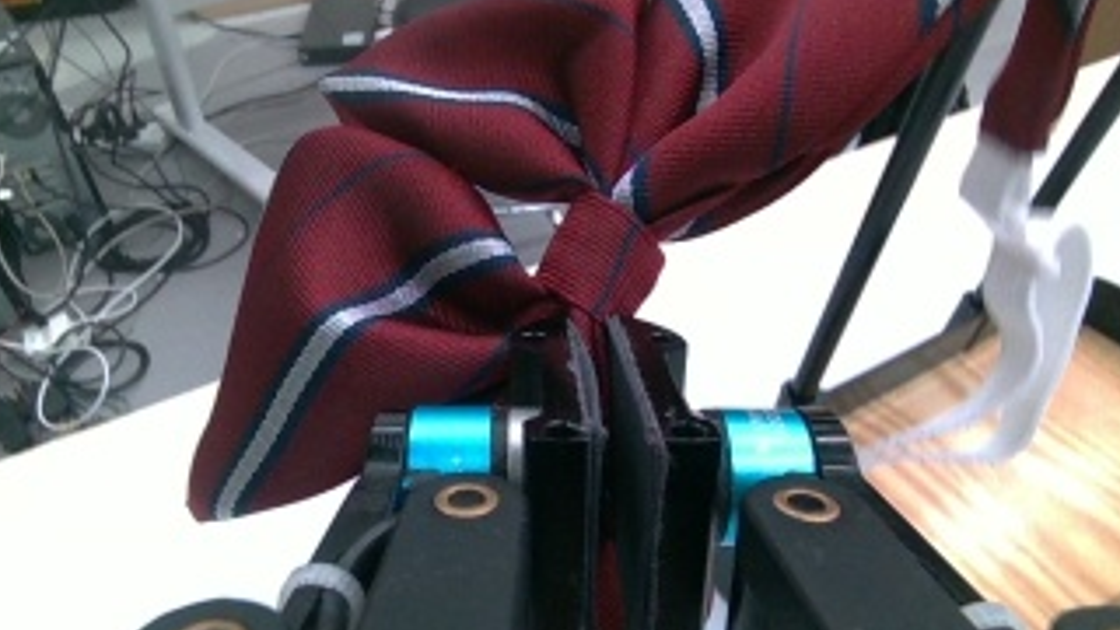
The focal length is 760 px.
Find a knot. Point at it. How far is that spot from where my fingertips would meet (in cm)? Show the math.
Where the fingertips would meet: at (583, 396), depth ≈ 11.4 cm
Knot: at (603, 257), depth ≈ 11.2 cm
Ahead = object depth - fingertip depth = 11.2 - 11.4 = -0.2 cm
Right of the fingertips ≈ 0.3 cm
Down from the fingertips ≈ -2.1 cm
Total distance = √(ahead² + right² + down²) = √((-0.2)² + 0.3² + (-2.1)²) = 2.1 cm
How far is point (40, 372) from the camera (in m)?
1.14
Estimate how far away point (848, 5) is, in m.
0.10
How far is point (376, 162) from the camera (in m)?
0.11
